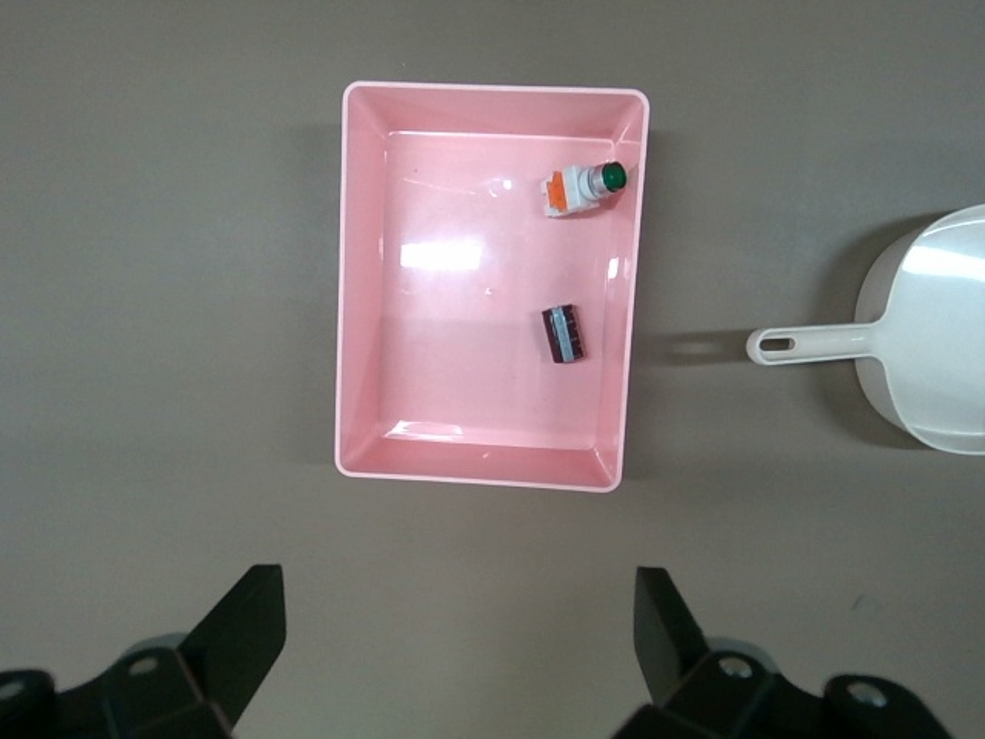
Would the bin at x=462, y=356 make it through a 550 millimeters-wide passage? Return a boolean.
true

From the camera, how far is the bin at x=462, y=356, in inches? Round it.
approximately 23 inches

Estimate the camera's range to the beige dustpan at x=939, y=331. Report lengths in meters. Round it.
approximately 0.57 meters

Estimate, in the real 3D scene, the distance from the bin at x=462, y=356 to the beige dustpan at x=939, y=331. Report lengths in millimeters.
approximately 461 millimeters

